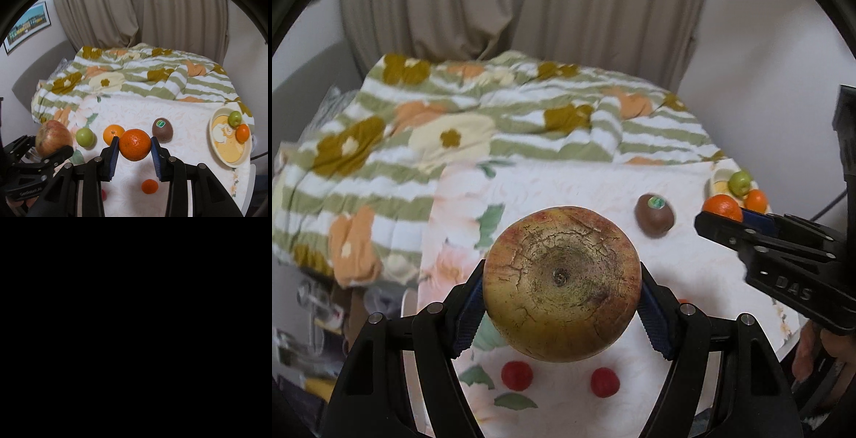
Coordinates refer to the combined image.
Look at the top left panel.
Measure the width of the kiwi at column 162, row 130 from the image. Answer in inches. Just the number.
2.0
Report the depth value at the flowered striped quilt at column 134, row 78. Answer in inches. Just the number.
27.0
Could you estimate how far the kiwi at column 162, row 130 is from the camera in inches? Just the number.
9.0
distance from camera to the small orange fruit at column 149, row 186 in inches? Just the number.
6.7
